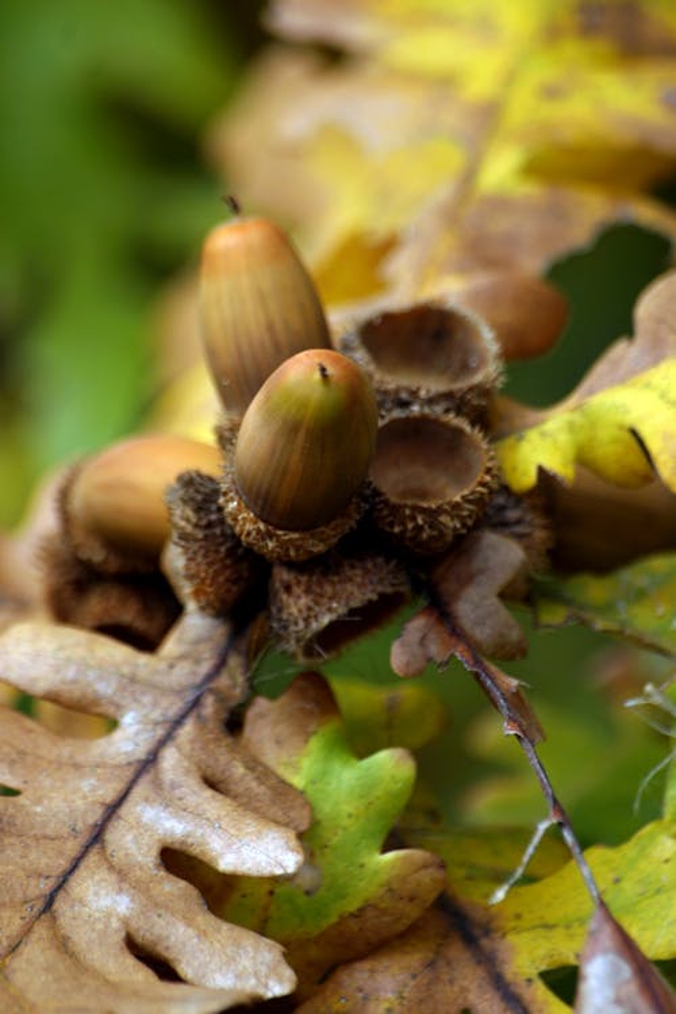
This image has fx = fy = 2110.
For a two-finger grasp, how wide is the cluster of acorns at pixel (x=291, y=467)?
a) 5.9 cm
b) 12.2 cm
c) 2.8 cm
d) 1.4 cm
a) 5.9 cm
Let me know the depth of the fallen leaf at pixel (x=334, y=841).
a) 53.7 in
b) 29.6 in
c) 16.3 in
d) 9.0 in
d) 9.0 in
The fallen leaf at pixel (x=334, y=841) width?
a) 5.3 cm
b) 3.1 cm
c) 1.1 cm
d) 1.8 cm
b) 3.1 cm
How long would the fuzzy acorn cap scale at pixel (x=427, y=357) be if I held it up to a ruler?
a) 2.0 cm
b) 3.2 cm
a) 2.0 cm
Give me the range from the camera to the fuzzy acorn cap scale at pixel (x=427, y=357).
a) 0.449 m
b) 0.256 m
b) 0.256 m
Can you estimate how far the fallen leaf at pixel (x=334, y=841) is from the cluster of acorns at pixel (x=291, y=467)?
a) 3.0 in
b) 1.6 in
b) 1.6 in
